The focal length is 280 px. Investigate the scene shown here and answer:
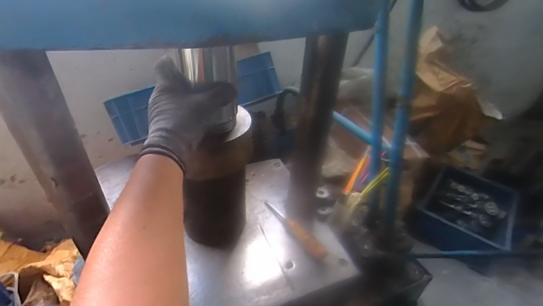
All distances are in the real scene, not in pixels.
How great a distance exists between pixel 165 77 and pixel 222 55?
8.2cm

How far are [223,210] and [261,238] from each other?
11.0cm

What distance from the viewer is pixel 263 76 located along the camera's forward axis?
0.750 meters

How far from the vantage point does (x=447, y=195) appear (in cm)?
116.0

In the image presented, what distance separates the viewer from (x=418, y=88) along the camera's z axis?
41.56 inches

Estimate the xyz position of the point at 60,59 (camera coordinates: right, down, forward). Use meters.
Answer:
(-0.582, -0.259, 0.786)

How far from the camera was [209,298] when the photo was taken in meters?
0.488

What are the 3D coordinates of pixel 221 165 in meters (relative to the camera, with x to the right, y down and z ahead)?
(-0.079, 0.020, 0.450)

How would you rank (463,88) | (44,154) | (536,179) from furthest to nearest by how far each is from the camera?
(536,179) > (463,88) > (44,154)

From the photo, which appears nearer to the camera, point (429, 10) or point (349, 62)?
point (349, 62)

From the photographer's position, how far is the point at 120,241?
0.223 meters

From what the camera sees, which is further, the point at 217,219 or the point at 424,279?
the point at 424,279

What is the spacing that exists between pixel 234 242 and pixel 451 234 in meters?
0.857

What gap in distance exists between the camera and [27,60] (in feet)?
0.948

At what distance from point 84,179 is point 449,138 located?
3.820ft

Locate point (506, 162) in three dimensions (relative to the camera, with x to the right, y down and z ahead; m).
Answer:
(0.966, 0.040, 1.168)

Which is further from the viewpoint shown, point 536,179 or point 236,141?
point 536,179

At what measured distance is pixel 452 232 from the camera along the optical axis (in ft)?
3.331

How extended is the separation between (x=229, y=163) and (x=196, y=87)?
0.427 feet

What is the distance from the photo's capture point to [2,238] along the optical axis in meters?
0.867

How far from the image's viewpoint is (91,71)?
2.710 feet

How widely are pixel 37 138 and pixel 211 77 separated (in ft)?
0.733

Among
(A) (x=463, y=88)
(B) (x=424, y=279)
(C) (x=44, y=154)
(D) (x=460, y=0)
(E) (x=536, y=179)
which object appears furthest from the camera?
(D) (x=460, y=0)
